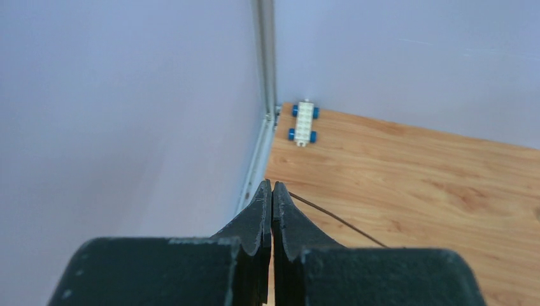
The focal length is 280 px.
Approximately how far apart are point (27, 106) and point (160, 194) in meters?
0.149

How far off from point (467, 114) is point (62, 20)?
661 millimetres

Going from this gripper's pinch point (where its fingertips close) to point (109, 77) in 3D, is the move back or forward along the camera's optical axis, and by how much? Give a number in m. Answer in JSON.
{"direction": "forward", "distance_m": 0.020}

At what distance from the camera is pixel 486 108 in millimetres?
536

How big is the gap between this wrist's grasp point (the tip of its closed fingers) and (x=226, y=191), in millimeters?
353

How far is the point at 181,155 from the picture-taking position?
28.9 centimetres

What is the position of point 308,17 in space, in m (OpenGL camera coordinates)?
(0.055, 0.226, -0.448)

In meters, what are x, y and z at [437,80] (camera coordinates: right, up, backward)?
(0.298, 0.137, -0.501)

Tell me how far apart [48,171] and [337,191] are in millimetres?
512

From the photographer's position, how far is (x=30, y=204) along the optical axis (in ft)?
0.444

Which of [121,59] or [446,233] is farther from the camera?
[446,233]

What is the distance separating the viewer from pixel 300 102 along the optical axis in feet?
2.105

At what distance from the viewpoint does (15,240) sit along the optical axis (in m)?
0.132

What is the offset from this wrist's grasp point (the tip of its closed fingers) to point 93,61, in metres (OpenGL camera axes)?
(-0.102, 0.071, -0.007)

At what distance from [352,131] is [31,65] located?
0.594 metres

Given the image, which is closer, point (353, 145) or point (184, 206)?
point (184, 206)

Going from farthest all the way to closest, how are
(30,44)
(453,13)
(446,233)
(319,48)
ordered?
(446,233), (319,48), (453,13), (30,44)

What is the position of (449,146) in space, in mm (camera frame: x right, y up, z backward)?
(396, 19, -619)

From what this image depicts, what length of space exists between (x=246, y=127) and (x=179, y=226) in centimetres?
25.8

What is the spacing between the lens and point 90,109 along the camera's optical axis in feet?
0.527

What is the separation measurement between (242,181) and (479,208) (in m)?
0.494

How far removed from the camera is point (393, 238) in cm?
54.3

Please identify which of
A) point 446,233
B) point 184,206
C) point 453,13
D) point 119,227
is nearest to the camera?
point 119,227

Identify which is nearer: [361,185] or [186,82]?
[186,82]

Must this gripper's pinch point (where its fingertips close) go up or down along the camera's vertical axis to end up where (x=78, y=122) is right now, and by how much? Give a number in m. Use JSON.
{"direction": "up", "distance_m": 0.036}

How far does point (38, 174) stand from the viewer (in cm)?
13.6

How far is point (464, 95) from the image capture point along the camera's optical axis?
0.520 metres
